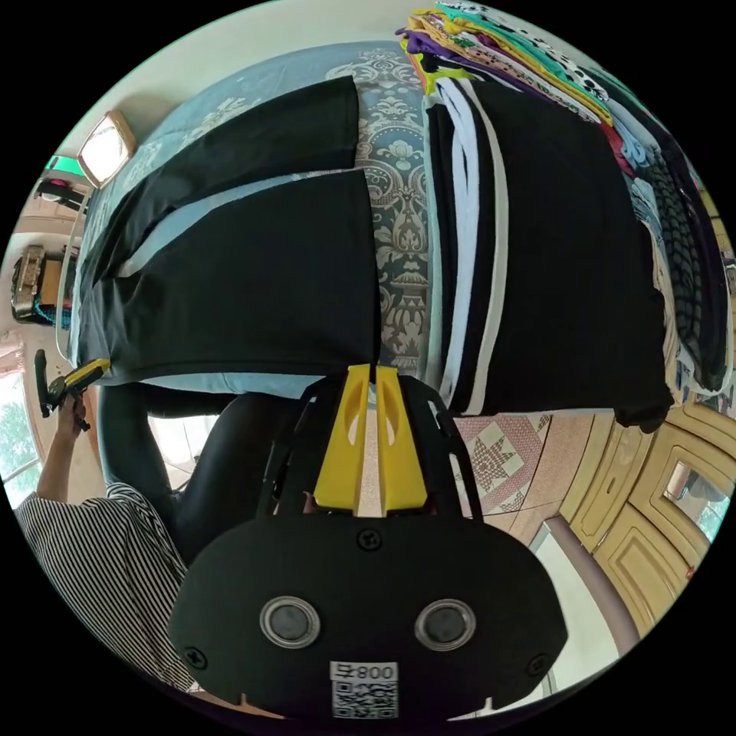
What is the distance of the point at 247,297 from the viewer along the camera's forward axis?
19.4 cm

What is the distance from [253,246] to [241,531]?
246 mm

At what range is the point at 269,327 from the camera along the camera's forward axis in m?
0.195

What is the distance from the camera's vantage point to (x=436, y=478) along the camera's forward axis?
6.5 cm

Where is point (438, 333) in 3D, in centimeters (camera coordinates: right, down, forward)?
(5.6, -3.4, 17.0)

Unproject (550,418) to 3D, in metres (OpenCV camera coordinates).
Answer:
(0.763, 0.183, 0.712)

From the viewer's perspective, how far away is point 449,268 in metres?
0.149

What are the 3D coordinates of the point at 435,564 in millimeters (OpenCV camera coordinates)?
(16, 46, 39)

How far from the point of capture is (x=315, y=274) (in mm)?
183

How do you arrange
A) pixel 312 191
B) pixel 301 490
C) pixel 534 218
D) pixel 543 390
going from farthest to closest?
1. pixel 312 191
2. pixel 543 390
3. pixel 534 218
4. pixel 301 490

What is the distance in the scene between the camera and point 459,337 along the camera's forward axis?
0.131 meters

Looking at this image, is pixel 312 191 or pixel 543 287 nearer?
pixel 543 287

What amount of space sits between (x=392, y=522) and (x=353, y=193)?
9.73 inches

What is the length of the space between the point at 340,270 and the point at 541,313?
0.168 meters

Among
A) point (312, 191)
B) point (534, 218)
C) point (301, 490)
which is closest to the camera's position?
point (301, 490)

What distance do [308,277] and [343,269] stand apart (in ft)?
0.113

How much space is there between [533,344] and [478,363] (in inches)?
1.89

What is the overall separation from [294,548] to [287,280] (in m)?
0.207

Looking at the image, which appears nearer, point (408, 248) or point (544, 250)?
point (544, 250)

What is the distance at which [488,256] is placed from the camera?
0.105 metres

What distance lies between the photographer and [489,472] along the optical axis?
30.85 inches

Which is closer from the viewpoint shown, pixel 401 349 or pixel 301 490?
pixel 301 490

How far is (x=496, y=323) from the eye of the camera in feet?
0.390
